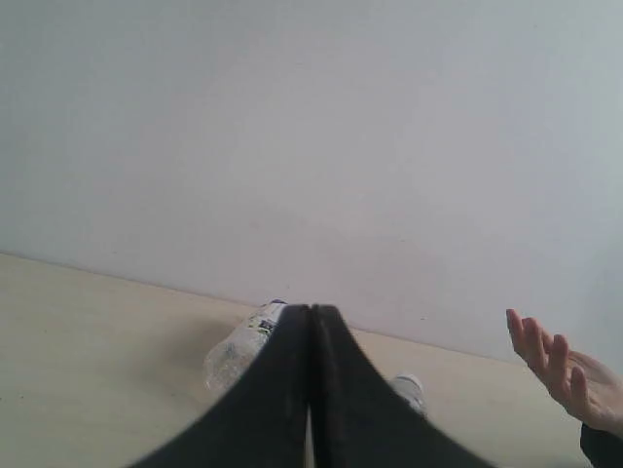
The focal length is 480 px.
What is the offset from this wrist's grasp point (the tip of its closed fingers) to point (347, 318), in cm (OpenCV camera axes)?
(5.9, 14.0, 66.2)

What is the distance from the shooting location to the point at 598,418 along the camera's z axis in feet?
1.45

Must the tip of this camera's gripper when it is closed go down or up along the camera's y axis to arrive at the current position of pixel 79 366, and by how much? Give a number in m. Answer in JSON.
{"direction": "down", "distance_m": 0.119}

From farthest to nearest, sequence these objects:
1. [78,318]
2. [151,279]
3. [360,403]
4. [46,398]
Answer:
[151,279] → [78,318] → [46,398] → [360,403]

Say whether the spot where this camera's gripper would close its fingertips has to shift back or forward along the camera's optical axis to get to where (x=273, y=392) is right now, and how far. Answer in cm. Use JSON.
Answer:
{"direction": "back", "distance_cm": 4.2}

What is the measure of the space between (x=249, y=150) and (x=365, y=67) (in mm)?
196

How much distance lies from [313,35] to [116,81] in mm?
258

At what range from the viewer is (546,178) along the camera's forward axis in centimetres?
78.0

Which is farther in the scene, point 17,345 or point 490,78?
point 490,78

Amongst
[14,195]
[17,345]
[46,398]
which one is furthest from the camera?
[14,195]

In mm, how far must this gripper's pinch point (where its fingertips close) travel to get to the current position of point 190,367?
461

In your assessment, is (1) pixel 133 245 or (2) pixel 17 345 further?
(1) pixel 133 245

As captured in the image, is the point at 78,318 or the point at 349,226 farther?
the point at 349,226

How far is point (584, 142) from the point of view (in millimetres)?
774

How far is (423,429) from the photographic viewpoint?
6.8cm

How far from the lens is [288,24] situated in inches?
24.53

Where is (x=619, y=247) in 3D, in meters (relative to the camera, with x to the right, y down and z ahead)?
(0.547, 0.061, 0.855)

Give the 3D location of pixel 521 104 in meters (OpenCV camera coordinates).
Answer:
(0.319, -0.162, 0.730)

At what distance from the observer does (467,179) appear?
0.75 metres

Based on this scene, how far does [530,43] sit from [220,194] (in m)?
0.50

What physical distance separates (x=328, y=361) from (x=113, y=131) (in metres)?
0.60

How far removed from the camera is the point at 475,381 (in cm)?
75.9

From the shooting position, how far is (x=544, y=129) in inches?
29.60

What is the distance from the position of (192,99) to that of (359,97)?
22.8 centimetres

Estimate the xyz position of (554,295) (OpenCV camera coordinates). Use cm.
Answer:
(43.5, 14.8, 86.0)

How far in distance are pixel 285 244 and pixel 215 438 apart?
2.145 ft

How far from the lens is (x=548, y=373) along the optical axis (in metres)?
0.46
